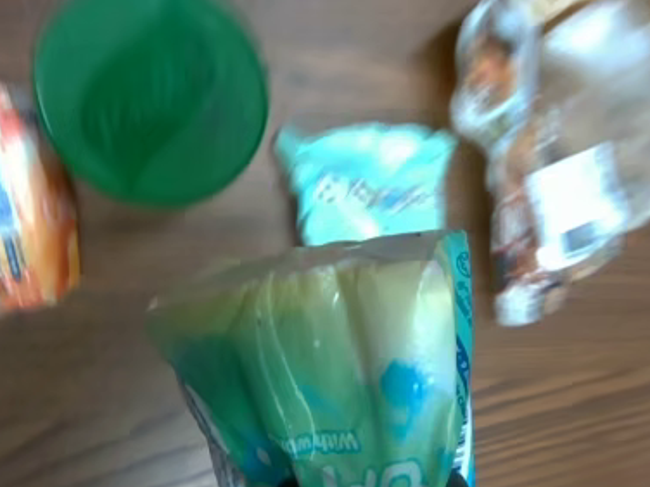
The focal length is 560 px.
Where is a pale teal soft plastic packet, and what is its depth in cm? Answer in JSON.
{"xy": [369, 170], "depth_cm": 24.6}
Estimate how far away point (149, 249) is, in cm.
24.7
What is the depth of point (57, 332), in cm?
24.4
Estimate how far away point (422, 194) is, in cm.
25.3
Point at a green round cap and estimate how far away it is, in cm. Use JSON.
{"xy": [149, 78], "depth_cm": 15.7}
